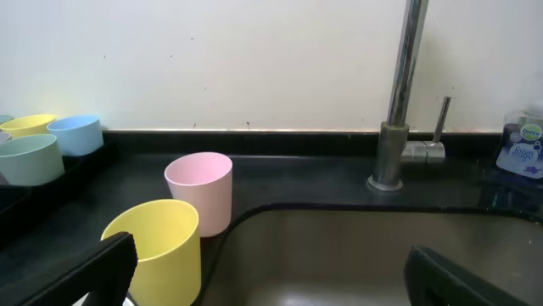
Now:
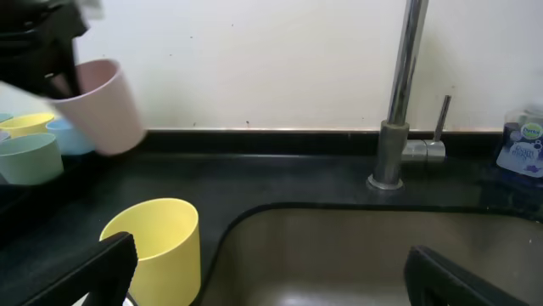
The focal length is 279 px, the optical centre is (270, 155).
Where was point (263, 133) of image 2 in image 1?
[263, 134]
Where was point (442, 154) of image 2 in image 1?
[442, 155]
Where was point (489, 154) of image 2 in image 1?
[489, 155]
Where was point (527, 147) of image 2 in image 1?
[526, 148]
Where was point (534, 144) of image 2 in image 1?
[533, 146]
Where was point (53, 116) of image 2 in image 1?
[54, 117]
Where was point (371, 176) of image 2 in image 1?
[371, 177]
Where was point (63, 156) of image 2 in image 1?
[64, 157]
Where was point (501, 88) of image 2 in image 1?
[500, 89]
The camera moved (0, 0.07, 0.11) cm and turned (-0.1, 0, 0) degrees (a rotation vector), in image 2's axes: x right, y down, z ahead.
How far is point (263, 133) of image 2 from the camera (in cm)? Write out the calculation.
Match in image 1: (263, 134)
Lens distortion: small
With the camera's turn undone = (263, 134) rotated by (0.1, 0, 0) degrees = (263, 134)
Parallax in y = 134 - 133 = 1 px, too small to triangulate
Depth ≈ 49.4 cm
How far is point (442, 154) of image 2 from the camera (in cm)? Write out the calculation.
Match in image 1: (442, 155)
Lens distortion: small
With the camera's turn undone = (442, 155) rotated by (0.1, 0, 0) degrees = (442, 155)
Parallax in y = 155 - 154 = 1 px, too small to triangulate
Depth ≈ 37.9 cm
